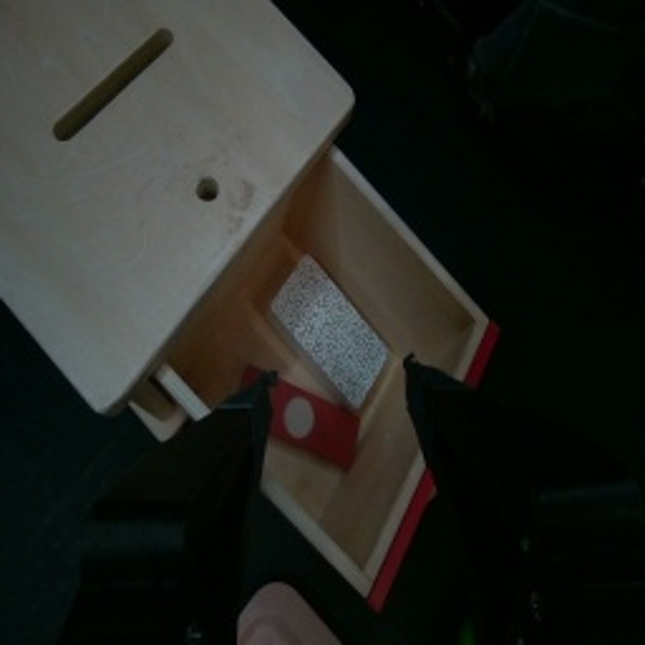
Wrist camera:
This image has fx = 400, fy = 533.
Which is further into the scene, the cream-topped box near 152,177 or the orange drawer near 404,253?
orange drawer
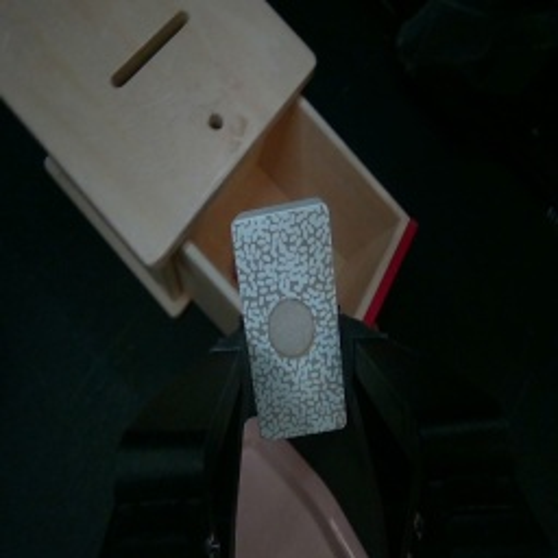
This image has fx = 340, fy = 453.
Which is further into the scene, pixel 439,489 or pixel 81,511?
pixel 81,511
